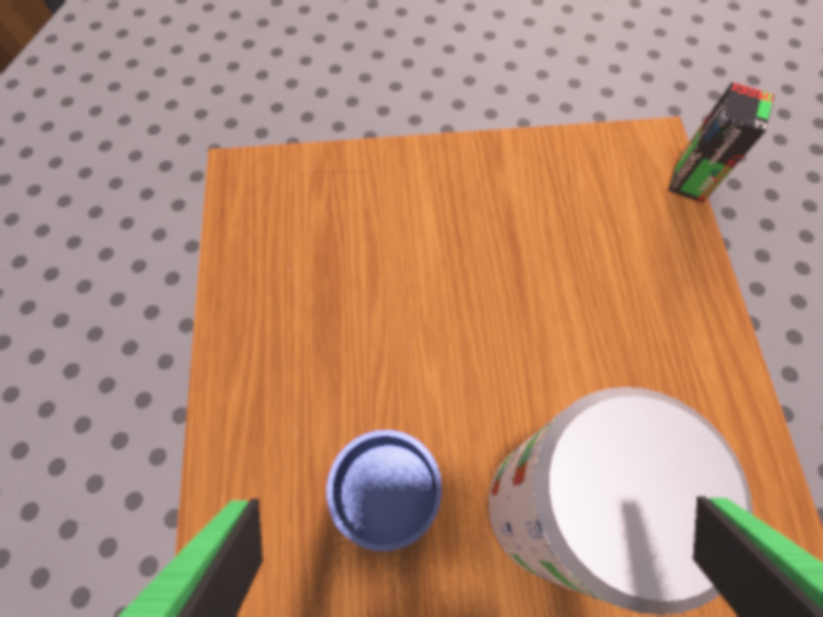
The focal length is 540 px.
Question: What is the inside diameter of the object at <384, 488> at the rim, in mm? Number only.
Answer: 46

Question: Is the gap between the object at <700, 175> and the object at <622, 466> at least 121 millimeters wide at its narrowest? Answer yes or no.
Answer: Yes.

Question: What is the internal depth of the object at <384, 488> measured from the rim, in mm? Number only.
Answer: 32

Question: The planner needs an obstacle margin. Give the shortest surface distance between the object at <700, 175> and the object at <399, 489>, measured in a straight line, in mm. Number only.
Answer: 230

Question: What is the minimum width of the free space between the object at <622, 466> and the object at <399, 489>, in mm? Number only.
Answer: 25

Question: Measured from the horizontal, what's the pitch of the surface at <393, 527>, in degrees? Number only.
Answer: 0

